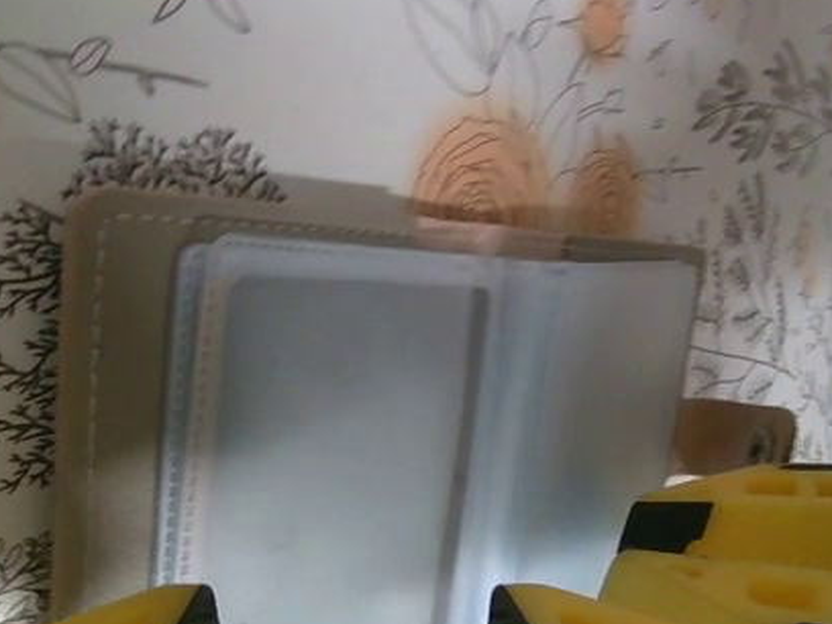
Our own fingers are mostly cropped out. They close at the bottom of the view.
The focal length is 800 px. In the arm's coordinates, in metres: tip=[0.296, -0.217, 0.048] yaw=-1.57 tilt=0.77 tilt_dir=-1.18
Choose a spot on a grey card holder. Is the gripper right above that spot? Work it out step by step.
Grey card holder: at (353, 414)
Spot straight below the gripper: (229, 547)
Offset right in the picture: about 0.022 m
Offset up in the picture: about 0.015 m
Picture right, in the arm's axes = (cos(yaw), sin(yaw)) = (cos(-1.57), sin(-1.57)) = (0.001, -1.000)
Picture up, in the arm's axes = (-sin(yaw), cos(yaw)) = (1.000, 0.001)
Move = offset right * picture right + offset up * picture up = 0.022 * (0.001, -1.000) + 0.015 * (1.000, 0.001) = (0.015, -0.022) m
New position = tip + move = (0.296, -0.217) + (0.015, -0.022) = (0.311, -0.239) m
Length of the move = sqrt(0.015^2 + (-0.022)^2) = 0.027 m
Lined up (within 0.02 m)? 0.027 >= 0.02, so no
